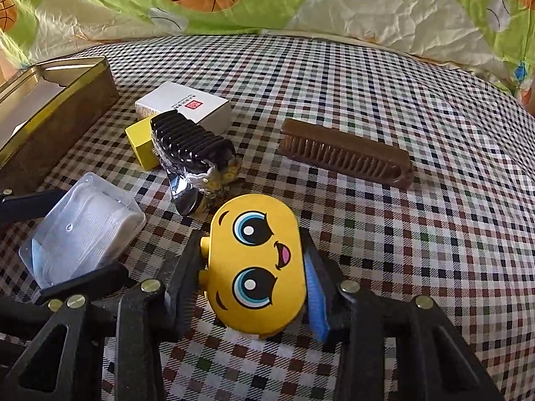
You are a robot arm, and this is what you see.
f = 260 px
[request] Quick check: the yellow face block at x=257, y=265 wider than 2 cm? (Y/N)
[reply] Y
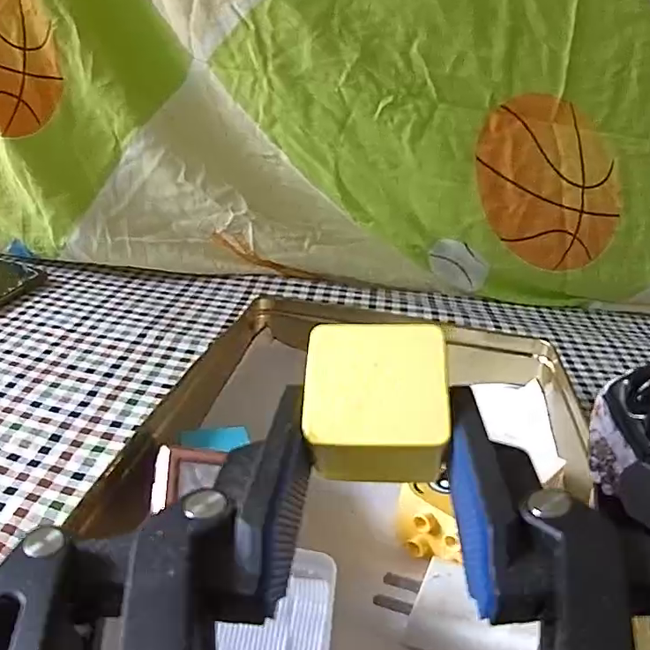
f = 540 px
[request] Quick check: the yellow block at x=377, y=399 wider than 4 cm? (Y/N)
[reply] N
